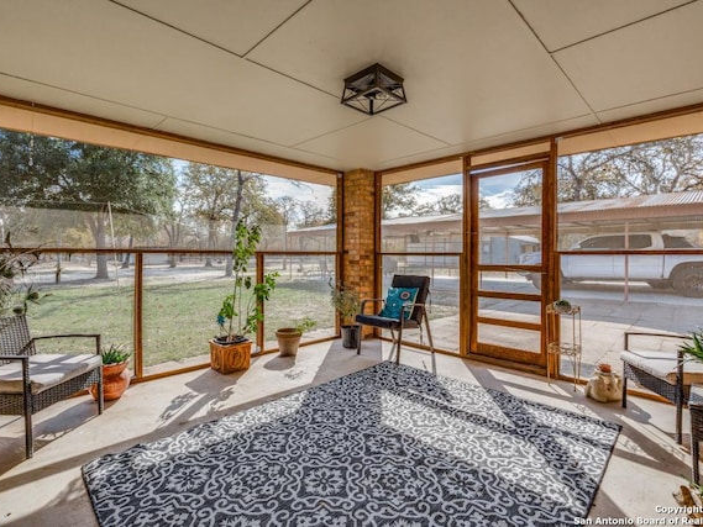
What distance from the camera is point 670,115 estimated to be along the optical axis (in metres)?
3.05

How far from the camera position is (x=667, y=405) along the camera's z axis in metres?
3.03

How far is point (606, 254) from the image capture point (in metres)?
3.45

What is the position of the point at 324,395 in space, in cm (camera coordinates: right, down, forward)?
(-24, 115, 308)

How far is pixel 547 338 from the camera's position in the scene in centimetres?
372

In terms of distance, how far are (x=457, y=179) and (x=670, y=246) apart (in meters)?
2.10

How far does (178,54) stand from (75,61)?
666 millimetres

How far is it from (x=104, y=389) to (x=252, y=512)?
198 centimetres

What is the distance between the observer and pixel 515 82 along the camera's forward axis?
253 centimetres

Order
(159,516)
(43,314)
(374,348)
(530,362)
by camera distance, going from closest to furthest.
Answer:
1. (159,516)
2. (43,314)
3. (530,362)
4. (374,348)

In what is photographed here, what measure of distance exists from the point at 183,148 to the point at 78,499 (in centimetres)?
307

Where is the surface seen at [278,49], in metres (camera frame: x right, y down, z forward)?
(-0.43, -1.26, 2.08)

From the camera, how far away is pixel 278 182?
459 centimetres

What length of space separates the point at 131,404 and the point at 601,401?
390cm

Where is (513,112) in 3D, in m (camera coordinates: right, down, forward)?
(1.37, -1.28, 3.08)

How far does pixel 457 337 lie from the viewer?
14.8 feet

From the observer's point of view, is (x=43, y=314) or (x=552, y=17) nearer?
(x=552, y=17)

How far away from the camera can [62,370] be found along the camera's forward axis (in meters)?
2.34

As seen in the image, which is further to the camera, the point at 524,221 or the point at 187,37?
the point at 524,221

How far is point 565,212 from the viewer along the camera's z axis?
144 inches

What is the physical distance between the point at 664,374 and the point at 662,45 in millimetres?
2048

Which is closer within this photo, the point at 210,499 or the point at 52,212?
the point at 210,499

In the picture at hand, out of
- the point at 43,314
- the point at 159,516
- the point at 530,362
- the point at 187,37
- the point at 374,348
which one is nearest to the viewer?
the point at 159,516
